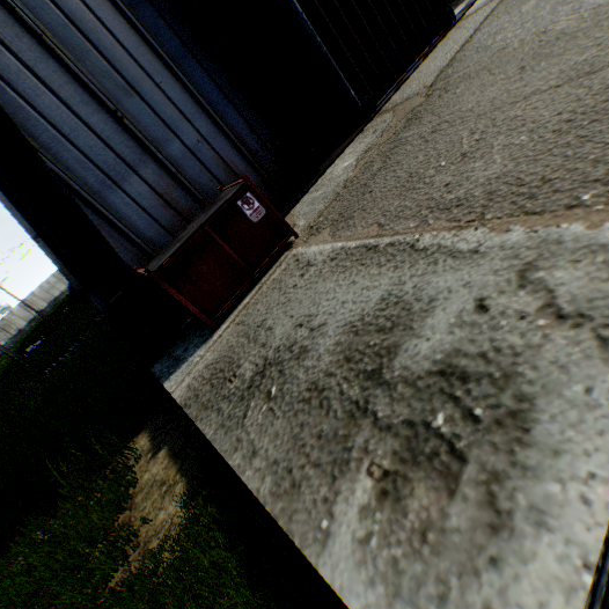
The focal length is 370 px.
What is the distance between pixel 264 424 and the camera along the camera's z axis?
124 inches

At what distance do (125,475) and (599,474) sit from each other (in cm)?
592

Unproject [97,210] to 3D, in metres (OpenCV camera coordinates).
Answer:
(-3.18, -1.48, 5.91)

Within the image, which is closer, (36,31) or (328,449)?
(328,449)

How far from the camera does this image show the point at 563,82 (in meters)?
3.65

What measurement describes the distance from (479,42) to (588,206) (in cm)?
646

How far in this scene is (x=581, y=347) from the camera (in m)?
1.79

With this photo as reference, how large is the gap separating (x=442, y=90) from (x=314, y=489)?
6647mm

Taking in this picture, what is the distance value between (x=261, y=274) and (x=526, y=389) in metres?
4.41

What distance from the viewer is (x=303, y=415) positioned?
2897 millimetres

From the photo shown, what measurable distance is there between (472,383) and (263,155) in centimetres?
641

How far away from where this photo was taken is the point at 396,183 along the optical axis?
187 inches

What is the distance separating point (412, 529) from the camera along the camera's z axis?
5.91 ft

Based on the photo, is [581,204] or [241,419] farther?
[241,419]

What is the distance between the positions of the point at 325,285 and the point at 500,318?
2.13m

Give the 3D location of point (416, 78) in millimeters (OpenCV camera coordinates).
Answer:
(2588, -5232, 8120)

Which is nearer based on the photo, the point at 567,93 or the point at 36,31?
the point at 567,93

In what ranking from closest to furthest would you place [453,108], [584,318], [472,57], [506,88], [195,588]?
1. [584,318]
2. [195,588]
3. [506,88]
4. [453,108]
5. [472,57]

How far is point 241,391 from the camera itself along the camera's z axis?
3.76 meters

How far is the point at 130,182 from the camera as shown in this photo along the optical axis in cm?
610

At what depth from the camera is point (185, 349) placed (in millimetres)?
5709

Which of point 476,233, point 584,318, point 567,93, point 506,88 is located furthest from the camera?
point 506,88

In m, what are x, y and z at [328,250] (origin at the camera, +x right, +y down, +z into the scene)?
(0.32, -0.70, 4.72)
